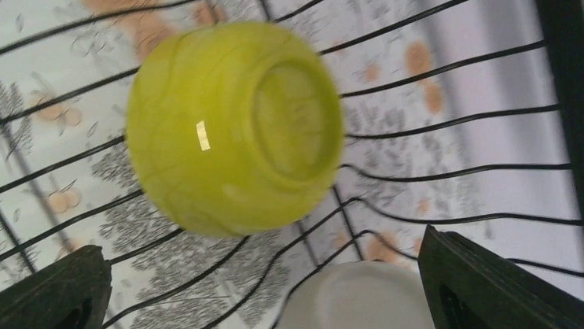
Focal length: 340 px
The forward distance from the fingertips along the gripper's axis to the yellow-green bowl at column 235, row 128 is 4.5 cm.
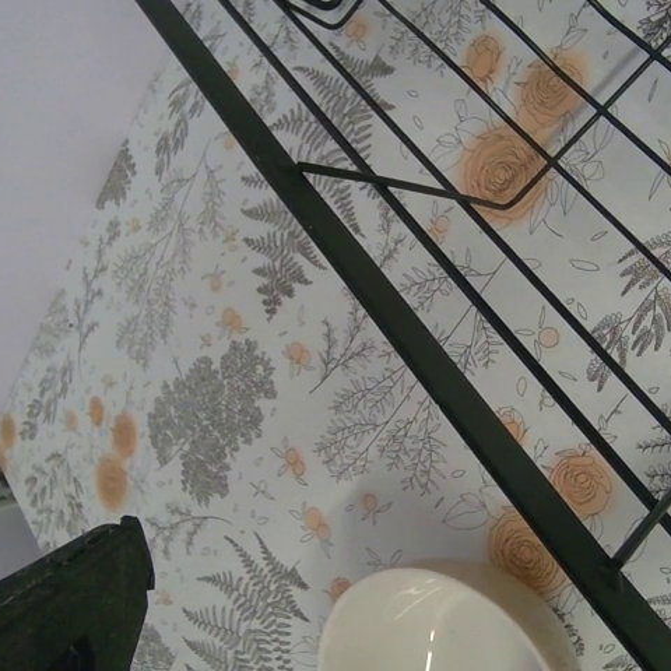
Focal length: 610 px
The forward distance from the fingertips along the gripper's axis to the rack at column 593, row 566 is 0.7 cm.
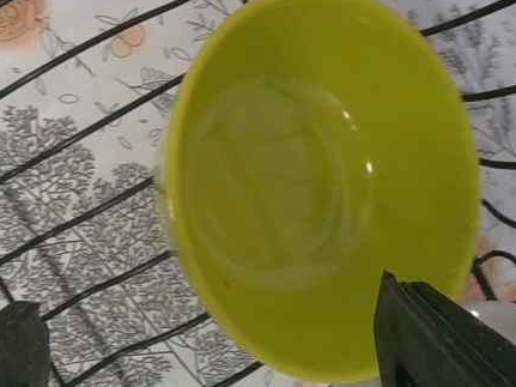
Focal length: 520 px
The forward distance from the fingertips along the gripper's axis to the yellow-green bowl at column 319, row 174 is 12.5 cm.
